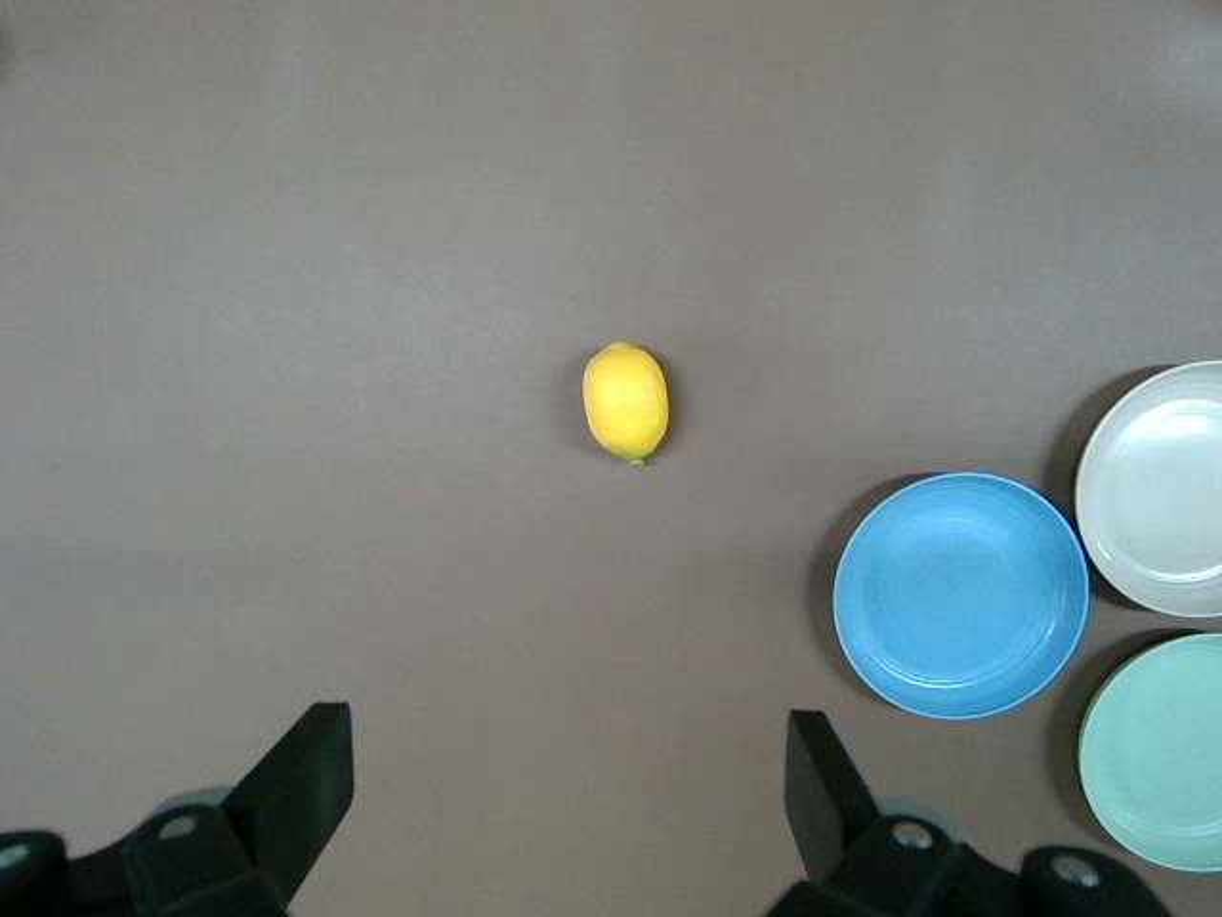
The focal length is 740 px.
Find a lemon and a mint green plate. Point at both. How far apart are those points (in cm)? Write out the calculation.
Lemon: at (621, 383), depth ≈ 53.5 cm
Mint green plate: at (1152, 730), depth ≈ 58.9 cm
Offset in the image plane ≈ 50.6 cm
Depth offset = 58.9 - 53.5 = 5.4 cm
Distance = √(offset in the image plane² + depth offset²) = √(50.6² + 5.4²) = 50.9 cm
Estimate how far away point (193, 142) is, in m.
0.586
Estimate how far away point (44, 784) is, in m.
0.644
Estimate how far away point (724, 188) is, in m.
0.577
